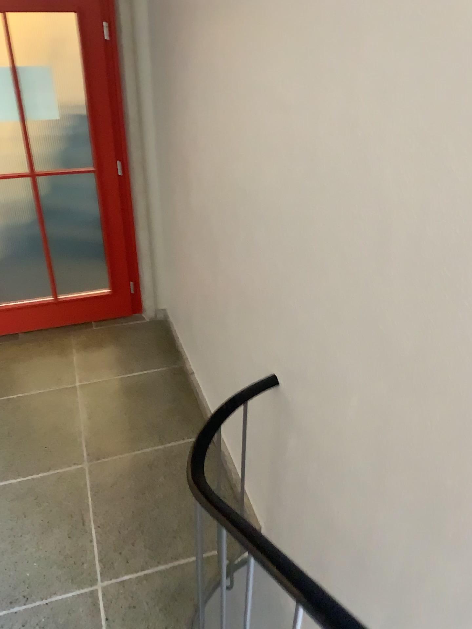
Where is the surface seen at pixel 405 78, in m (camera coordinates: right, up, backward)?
(0.30, 0.41, -0.93)

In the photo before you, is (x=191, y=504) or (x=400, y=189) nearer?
(x=400, y=189)

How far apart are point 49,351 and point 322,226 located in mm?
2693

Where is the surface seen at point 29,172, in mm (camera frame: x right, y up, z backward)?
(-1282, 870, -3240)

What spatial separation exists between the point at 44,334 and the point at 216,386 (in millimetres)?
1650

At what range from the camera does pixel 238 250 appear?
1983mm

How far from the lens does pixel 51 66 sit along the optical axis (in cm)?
300

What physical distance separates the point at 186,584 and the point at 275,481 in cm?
62

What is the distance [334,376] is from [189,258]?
1.64m

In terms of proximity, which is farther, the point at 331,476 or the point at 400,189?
the point at 331,476

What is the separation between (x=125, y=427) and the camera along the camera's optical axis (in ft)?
9.48

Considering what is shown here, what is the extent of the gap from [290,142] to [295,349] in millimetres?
599

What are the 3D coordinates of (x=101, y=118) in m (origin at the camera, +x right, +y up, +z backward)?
(-0.82, 1.18, -3.16)

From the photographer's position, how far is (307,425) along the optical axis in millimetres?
1585

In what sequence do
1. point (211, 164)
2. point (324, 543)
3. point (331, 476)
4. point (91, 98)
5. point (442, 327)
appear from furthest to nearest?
point (91, 98) → point (211, 164) → point (324, 543) → point (331, 476) → point (442, 327)

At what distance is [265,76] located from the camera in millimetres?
1506

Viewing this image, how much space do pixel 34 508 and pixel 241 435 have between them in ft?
3.58

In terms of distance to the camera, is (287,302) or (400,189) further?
(287,302)

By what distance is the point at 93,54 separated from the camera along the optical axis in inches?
118

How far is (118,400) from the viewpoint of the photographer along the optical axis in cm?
309

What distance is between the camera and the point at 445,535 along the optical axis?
3.30 feet

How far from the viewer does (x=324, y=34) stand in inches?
45.9

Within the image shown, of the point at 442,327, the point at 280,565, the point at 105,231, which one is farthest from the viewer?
the point at 105,231
